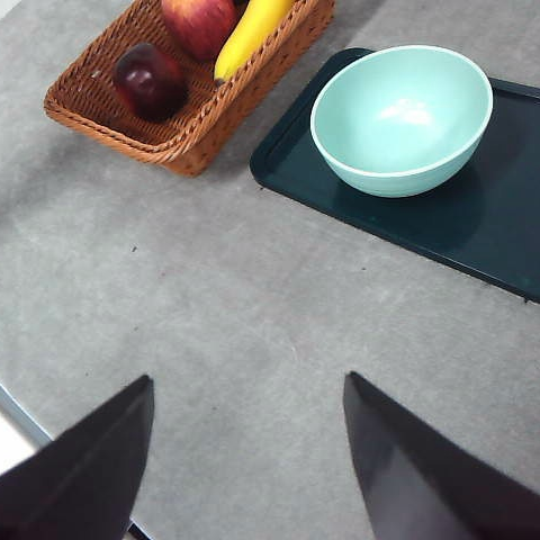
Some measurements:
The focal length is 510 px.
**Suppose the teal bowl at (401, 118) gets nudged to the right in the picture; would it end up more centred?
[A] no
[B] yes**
[A] no

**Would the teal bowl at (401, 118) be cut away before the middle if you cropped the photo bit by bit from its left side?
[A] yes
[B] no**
[B] no

